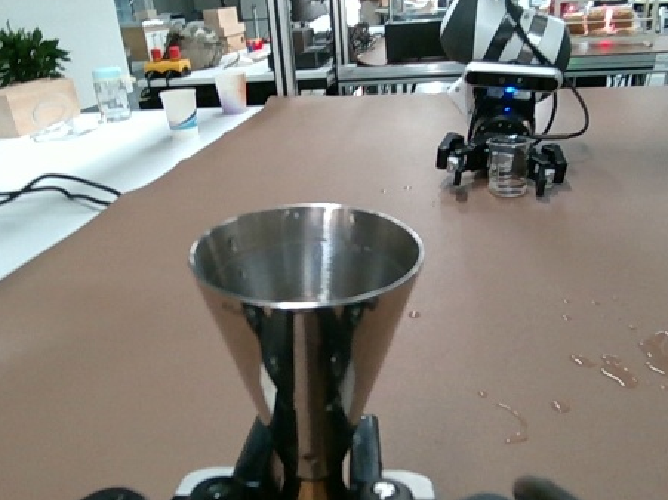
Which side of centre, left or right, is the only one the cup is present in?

right

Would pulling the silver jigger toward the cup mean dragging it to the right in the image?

yes

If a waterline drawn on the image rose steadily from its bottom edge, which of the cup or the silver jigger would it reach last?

the cup

